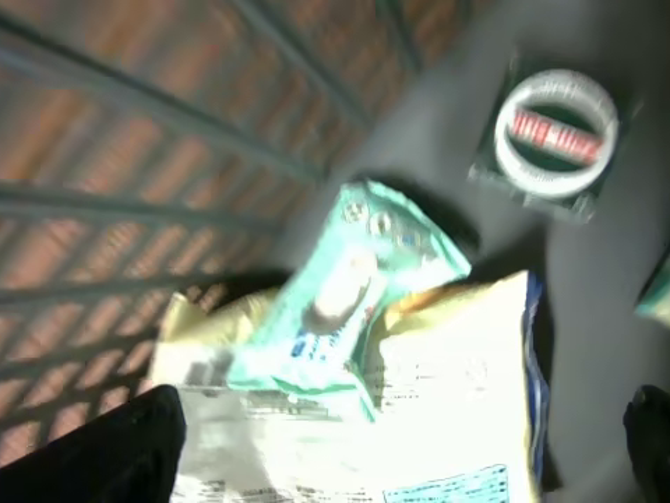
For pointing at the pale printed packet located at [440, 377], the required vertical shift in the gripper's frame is down.
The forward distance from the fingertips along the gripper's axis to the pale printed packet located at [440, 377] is 99 millimetres.
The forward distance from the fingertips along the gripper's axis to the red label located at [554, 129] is 149 millimetres.
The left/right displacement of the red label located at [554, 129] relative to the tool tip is 74 millimetres to the right.
